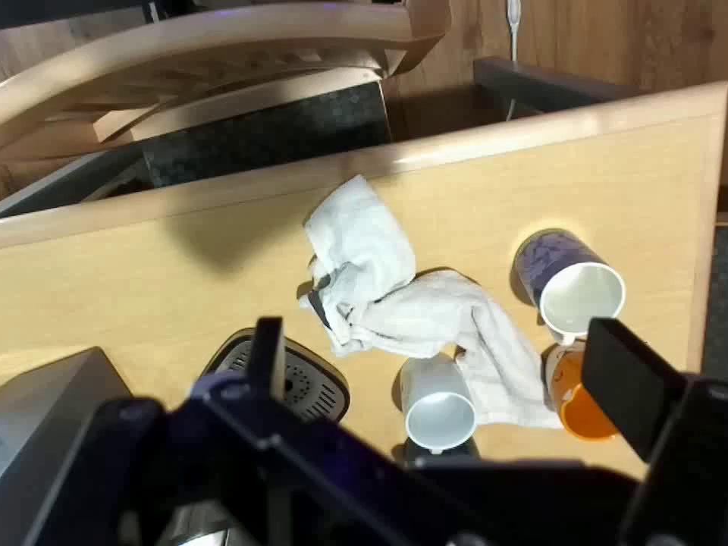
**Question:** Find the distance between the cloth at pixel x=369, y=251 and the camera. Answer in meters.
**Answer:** 0.574

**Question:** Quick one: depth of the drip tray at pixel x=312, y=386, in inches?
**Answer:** 25.4

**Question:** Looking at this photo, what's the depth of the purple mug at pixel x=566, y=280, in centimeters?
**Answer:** 58.6

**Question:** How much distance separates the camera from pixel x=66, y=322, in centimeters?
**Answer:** 61.0

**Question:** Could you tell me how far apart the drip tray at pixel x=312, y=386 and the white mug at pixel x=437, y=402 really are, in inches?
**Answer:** 5.7

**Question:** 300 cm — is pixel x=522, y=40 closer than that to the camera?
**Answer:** Yes.

